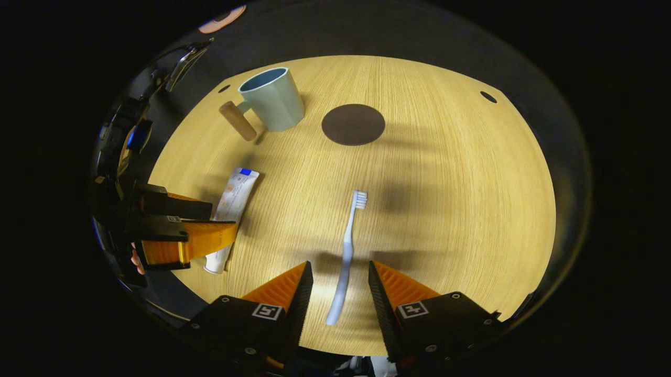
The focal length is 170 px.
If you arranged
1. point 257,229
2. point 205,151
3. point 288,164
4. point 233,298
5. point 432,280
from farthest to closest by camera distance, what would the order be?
point 205,151
point 288,164
point 257,229
point 432,280
point 233,298

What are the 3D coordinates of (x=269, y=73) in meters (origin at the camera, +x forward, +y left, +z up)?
(0.163, 0.096, 0.193)

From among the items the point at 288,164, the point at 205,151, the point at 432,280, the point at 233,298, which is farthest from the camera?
the point at 205,151

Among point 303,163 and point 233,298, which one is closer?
point 233,298

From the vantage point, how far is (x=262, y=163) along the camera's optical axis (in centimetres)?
20.4

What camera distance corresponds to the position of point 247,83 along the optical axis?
15.9 cm

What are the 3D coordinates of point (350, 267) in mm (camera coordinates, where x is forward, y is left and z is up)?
(150, -13, -84)

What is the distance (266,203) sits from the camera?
18.4 centimetres

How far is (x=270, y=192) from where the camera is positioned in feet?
0.617

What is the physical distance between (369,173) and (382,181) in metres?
0.018

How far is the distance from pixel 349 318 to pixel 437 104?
36.4cm

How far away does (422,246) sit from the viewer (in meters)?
0.147

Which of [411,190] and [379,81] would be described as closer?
[411,190]

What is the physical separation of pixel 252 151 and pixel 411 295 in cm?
25.9

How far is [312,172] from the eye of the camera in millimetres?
190

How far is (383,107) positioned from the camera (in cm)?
21.3

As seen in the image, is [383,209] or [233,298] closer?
[233,298]

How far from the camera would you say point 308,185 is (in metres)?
0.185

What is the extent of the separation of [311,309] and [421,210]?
0.170m

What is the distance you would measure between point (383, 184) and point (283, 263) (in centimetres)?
14.5

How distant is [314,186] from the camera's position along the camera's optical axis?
7.23 inches

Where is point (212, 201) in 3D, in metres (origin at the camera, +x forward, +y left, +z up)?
(0.197, 0.184, -0.014)

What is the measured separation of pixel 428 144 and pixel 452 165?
0.043 meters
